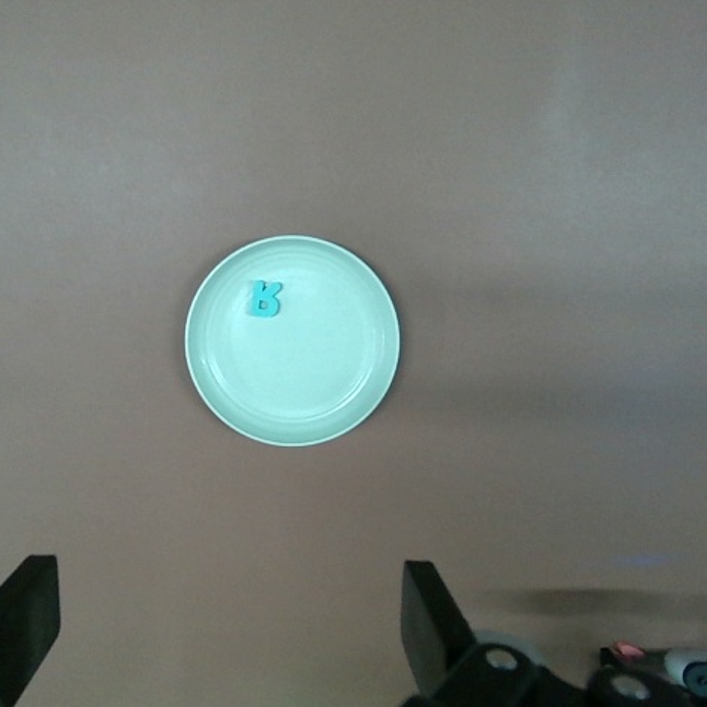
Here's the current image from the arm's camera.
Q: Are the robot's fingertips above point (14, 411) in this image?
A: No.
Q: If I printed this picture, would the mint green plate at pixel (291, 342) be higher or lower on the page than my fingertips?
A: In the picture, the mint green plate at pixel (291, 342) appears higher than the fingertips.
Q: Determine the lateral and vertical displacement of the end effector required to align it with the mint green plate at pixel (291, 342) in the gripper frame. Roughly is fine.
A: Move the gripper 32 millimetres to the right and 51 millimetres up.
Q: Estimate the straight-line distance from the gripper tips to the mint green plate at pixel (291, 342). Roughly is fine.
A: Estimated at 413 millimetres.
